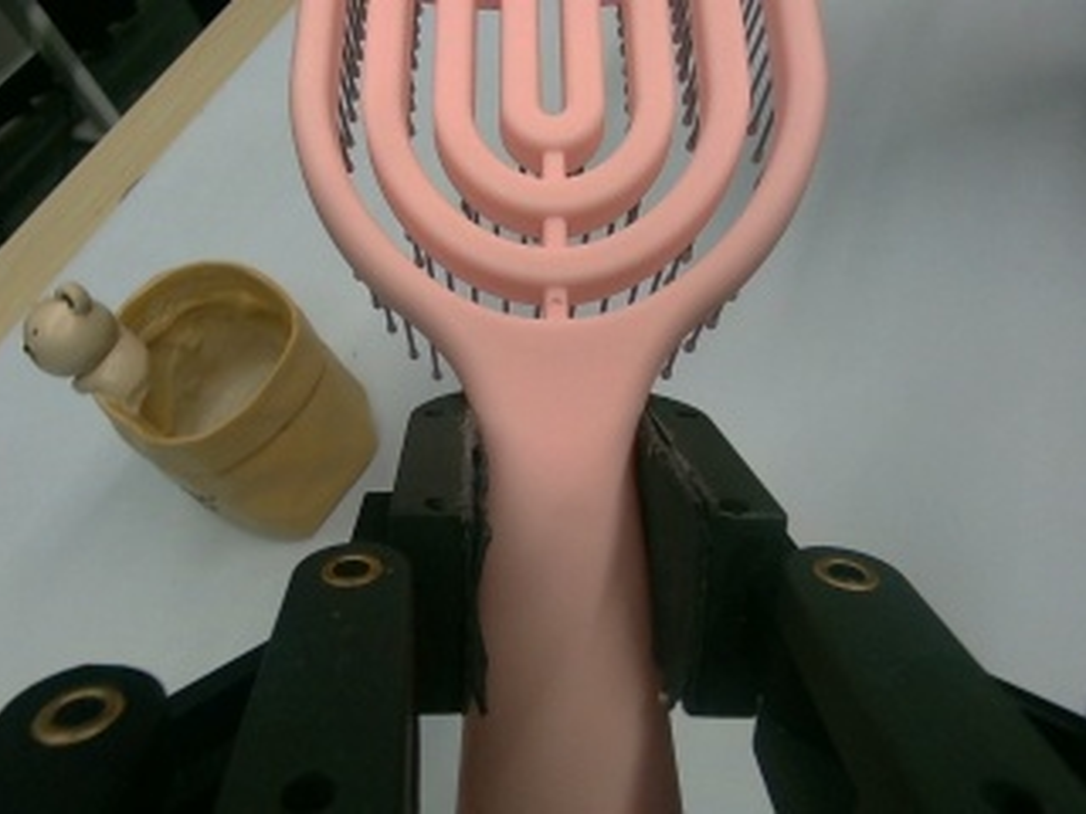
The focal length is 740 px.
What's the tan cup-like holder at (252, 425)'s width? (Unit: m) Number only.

0.066

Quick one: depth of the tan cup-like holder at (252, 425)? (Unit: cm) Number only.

22.1

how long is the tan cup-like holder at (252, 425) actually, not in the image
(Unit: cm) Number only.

9.8

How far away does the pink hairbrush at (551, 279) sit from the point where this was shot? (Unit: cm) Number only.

8.8

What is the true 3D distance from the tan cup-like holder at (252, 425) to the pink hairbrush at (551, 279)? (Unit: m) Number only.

0.156

